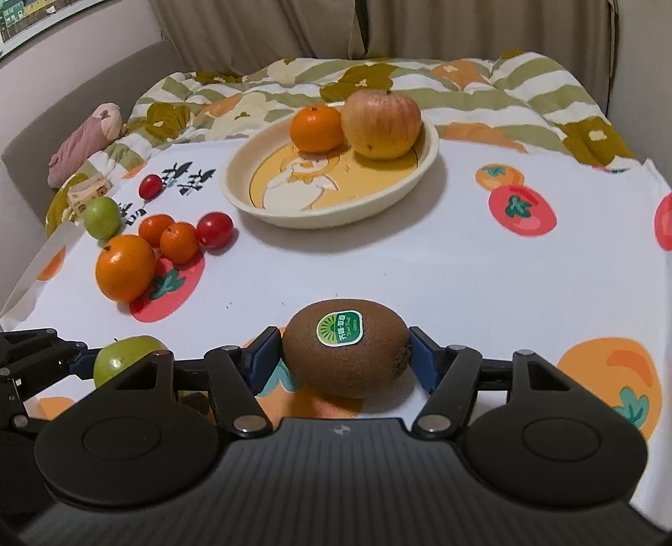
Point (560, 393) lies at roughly 2 in from the camera.
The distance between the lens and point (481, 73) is 34 in.
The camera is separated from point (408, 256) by 8 in.
